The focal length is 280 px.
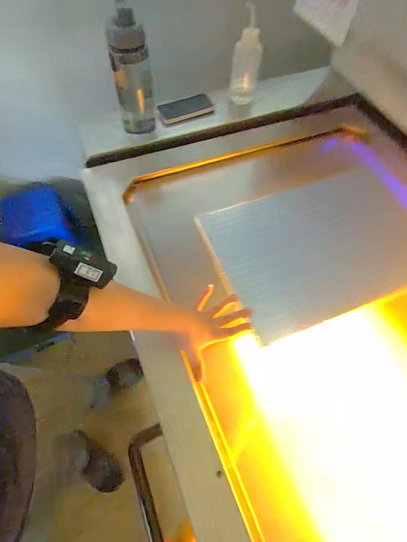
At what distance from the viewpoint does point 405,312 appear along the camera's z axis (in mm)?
834

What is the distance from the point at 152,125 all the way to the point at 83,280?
0.57 meters

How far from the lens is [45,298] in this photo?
12.79 inches

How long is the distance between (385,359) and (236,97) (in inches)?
33.43

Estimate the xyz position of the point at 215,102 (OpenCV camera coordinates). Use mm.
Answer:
(34, -483, 796)

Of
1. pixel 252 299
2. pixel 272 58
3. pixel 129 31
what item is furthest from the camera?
pixel 252 299

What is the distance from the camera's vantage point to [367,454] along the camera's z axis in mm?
696

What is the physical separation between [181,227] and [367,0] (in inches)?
28.96

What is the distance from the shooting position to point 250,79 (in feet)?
2.69

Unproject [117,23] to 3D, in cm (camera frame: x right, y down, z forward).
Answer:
(-16.6, -47.9, 53.3)

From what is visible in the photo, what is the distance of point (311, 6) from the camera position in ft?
2.20

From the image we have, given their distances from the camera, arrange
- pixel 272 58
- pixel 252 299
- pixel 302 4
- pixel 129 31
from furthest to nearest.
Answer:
pixel 252 299
pixel 272 58
pixel 302 4
pixel 129 31

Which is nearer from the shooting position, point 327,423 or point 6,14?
point 6,14

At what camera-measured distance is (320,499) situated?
0.66 meters

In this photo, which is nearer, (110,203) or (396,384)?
(110,203)

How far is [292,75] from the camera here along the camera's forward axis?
2.789ft

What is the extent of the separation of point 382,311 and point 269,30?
84.6 centimetres

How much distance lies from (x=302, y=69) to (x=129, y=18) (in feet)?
1.79

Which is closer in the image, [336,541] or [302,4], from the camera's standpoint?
[336,541]

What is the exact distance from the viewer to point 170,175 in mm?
744

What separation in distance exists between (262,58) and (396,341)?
2.890 feet

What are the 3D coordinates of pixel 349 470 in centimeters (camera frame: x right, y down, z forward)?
(34.9, 47.7, 68.7)

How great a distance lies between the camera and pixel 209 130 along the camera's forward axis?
78.1 centimetres
